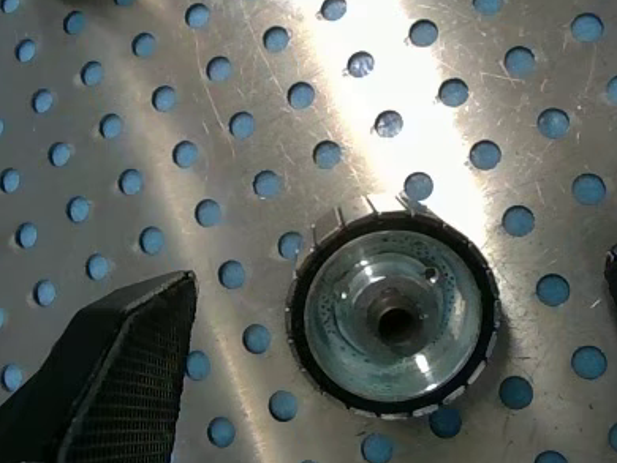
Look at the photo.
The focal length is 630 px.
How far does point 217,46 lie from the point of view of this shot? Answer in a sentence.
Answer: The range from the camera to point 217,46 is 15.9 cm.
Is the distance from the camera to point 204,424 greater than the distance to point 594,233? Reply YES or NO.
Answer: YES.
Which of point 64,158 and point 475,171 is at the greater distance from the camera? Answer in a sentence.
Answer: Between point 475,171 and point 64,158, the one that lies farther from the camera is point 64,158.
